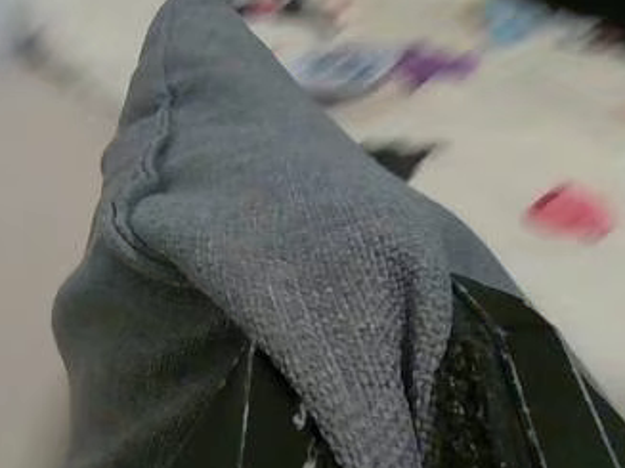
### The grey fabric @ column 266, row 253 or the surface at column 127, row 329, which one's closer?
grey fabric @ column 266, row 253

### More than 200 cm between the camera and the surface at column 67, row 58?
no

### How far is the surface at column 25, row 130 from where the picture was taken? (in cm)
83.1

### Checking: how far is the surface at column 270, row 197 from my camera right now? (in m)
0.106

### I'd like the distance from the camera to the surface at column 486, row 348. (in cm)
7.6

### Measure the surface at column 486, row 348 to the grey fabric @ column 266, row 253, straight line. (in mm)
27

